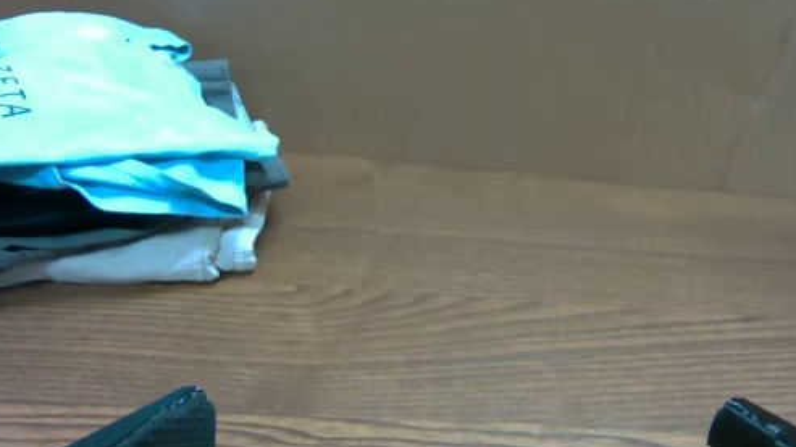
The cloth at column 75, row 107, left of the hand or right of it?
Left.
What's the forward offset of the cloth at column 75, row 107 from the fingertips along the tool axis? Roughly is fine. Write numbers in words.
Twenty-five centimetres.
